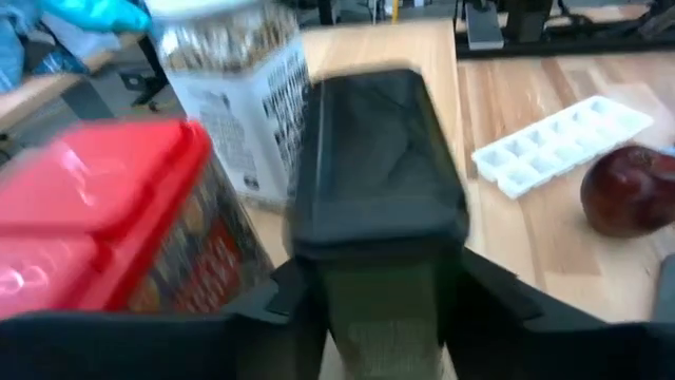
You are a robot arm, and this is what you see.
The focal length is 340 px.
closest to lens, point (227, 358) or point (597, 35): point (227, 358)
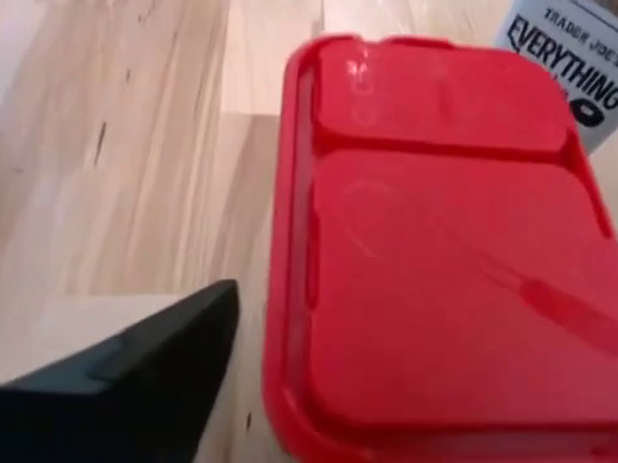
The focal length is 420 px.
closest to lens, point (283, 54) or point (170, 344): point (170, 344)
